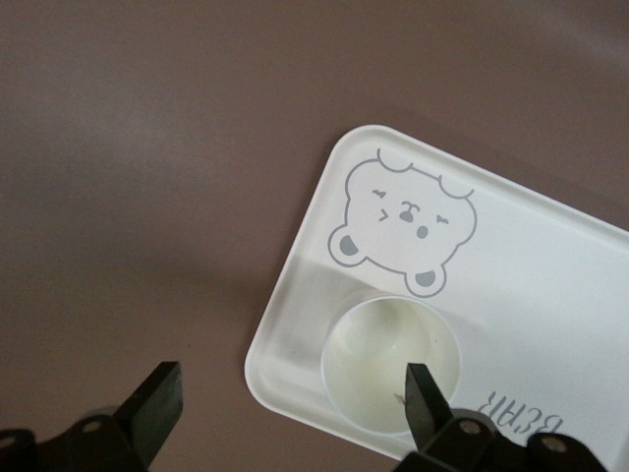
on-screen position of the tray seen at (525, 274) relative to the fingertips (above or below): Above.
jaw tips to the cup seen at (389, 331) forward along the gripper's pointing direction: 12.1 cm.
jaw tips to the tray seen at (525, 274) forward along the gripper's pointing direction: 12.6 cm.
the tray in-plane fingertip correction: Right: 16.8 cm, up: 2.5 cm.
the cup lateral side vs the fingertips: Right.
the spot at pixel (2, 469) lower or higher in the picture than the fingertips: Lower.
